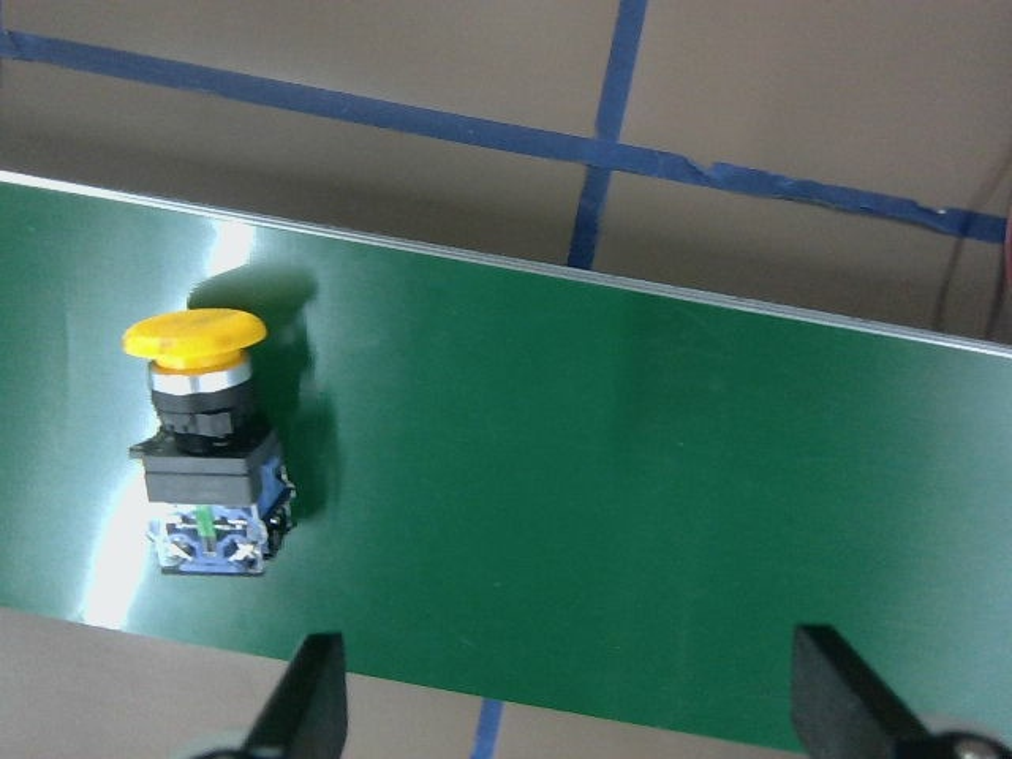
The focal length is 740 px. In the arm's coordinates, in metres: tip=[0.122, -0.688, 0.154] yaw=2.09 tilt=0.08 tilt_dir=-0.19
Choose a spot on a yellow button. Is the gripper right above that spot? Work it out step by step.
Yellow button: pixel (195, 340)
Where the gripper would land: (558, 511)
Offset right in the image ~ -0.100 m
Offset up in the image ~ 0.062 m
Image right, in the arm's axes = (cos(yaw), sin(yaw)) = (cos(2.09), sin(2.09)) = (-0.496, 0.868)
Image up, in the arm's axes = (-sin(yaw), cos(yaw)) = (-0.868, -0.496)
Move = offset right * image right + offset up * image up = -0.100 * (-0.496, 0.868) + 0.062 * (-0.868, -0.496) = (-0.004, -0.118) m
New position = tip + move = (0.122, -0.688) + (-0.004, -0.118) = (0.118, -0.806) m
Distance to move = sqrt((-0.004)**2 + (-0.118)**2) = 0.118 m
Lined up (within 0.02 m)? 0.118 >= 0.02, so no
